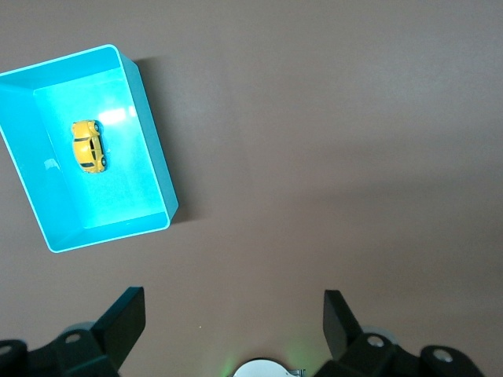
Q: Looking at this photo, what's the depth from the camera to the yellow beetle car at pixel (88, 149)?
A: 23.1 in
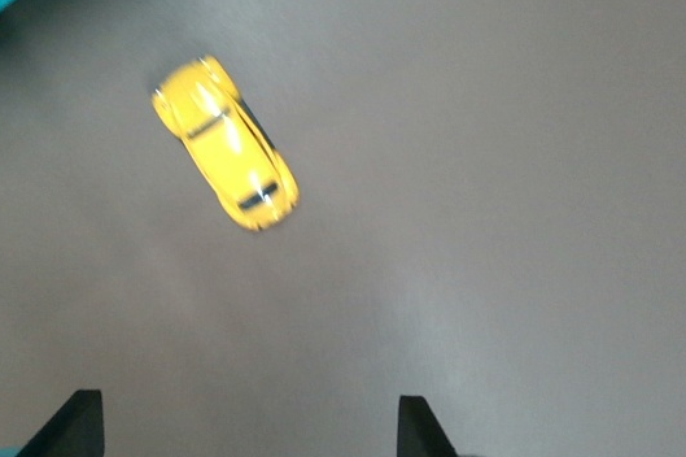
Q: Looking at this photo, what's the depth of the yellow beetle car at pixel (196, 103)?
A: 11.1 in
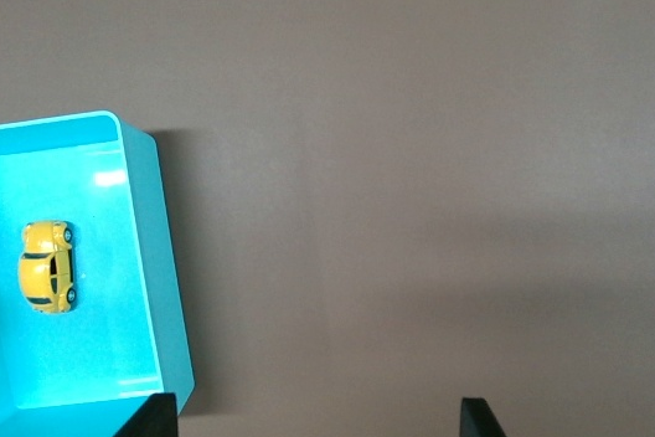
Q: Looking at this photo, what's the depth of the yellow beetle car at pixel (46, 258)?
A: 20.3 in
